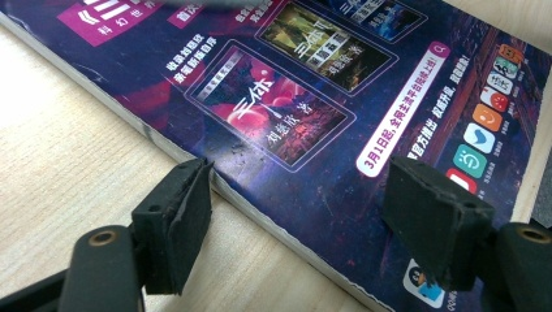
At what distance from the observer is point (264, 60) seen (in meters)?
0.12

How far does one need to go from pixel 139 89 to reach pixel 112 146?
0.096 ft

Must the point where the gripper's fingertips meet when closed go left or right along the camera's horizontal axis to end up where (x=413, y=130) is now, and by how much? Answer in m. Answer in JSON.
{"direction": "right", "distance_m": 0.044}

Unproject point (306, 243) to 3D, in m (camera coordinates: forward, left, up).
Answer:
(0.084, -0.009, -0.026)

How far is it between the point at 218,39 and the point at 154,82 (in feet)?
0.12

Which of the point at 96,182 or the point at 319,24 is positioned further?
the point at 319,24

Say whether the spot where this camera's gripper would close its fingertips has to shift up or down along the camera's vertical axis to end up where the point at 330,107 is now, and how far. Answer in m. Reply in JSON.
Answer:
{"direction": "up", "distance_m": 0.027}

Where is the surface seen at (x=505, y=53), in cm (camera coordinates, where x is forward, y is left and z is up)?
(15.1, -12.3, 5.5)

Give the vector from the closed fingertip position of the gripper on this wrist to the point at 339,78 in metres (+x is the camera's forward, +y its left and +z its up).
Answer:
(0.007, -0.017, 0.041)

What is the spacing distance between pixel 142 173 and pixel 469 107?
0.464 ft

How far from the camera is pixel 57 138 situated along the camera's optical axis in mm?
112

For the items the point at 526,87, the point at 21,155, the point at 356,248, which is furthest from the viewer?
the point at 526,87

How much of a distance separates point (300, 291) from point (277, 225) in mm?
29

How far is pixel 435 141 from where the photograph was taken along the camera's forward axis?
0.11m

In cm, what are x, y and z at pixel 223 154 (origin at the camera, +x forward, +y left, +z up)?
(9.4, 1.8, 0.1)

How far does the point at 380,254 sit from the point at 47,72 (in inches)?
6.15

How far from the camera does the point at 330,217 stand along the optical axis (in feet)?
0.29

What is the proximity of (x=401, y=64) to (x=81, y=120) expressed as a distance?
0.472 ft

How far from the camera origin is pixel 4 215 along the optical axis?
97 mm

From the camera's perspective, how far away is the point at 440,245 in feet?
0.22

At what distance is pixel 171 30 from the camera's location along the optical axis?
0.12 m

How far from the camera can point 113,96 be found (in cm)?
9.8

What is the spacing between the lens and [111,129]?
0.383ft

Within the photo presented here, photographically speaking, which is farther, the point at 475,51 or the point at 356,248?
the point at 475,51

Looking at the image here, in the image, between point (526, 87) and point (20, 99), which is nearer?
point (20, 99)

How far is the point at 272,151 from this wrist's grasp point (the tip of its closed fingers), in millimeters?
21

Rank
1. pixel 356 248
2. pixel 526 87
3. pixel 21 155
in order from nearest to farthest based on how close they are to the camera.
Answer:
pixel 356 248, pixel 21 155, pixel 526 87
